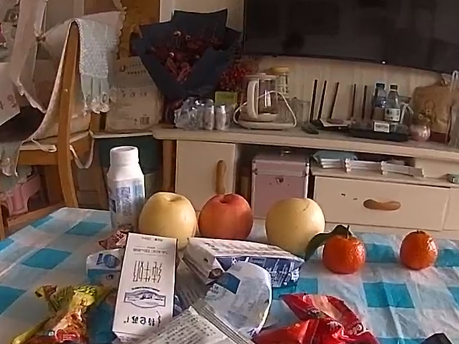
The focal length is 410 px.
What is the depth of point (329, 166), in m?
1.560
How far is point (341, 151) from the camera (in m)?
1.582
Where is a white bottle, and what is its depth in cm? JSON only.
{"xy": [125, 190], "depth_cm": 53.2}
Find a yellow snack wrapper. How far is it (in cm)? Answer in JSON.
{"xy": [60, 316], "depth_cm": 33.8}
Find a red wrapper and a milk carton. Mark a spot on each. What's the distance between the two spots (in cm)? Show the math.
Red wrapper: pixel (326, 329), depth ≈ 34.9 cm
Milk carton: pixel (143, 289), depth ≈ 36.6 cm
Gap in the image plane ≈ 16.9 cm
Depth gap = 36.6 - 34.9 = 1.7 cm
Total distance = √(gap in the image plane² + depth gap²) = √(16.9² + 1.7²) = 17.0 cm
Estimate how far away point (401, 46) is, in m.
1.554
